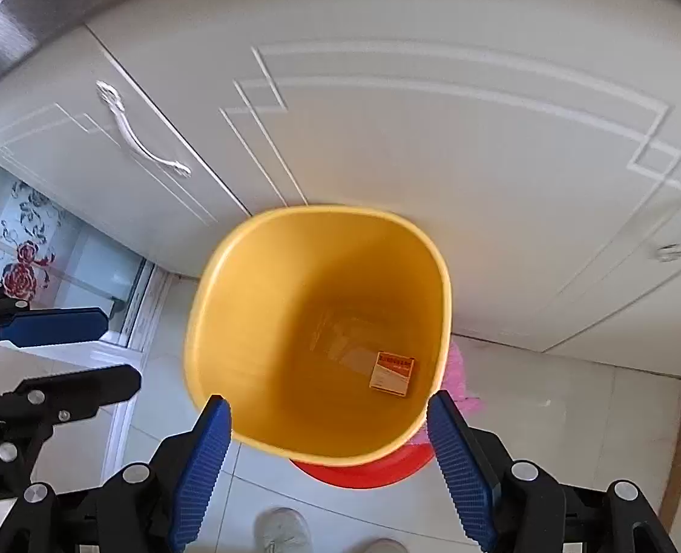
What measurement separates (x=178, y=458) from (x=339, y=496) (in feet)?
2.352

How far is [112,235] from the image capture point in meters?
0.662

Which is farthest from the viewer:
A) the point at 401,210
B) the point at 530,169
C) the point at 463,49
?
the point at 401,210

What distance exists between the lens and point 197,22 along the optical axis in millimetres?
153

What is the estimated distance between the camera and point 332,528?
646 millimetres

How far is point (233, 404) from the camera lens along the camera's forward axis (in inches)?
13.13

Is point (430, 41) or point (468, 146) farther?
point (468, 146)

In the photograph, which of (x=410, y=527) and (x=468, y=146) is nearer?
(x=468, y=146)

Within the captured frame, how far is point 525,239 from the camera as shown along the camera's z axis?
0.284 metres

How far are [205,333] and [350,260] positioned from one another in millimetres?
174

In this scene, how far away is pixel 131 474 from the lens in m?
0.066

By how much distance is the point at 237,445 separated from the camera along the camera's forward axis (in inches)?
29.52

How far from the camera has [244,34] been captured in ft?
0.523

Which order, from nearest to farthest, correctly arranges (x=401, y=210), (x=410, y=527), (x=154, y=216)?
1. (x=401, y=210)
2. (x=154, y=216)
3. (x=410, y=527)

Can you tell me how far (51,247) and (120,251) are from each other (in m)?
0.228

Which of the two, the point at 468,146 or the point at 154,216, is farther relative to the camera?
the point at 154,216

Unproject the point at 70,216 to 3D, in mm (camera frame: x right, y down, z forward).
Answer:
(-582, -143, 647)

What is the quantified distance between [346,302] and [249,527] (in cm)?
59.0

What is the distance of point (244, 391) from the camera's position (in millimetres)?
368

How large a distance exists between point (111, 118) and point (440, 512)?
80.6 cm

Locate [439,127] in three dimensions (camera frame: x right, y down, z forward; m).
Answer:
(0.056, -0.086, 0.196)

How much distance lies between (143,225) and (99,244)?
31.9 cm

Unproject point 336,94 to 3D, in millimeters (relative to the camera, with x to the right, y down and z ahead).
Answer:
(-2, -104, 194)
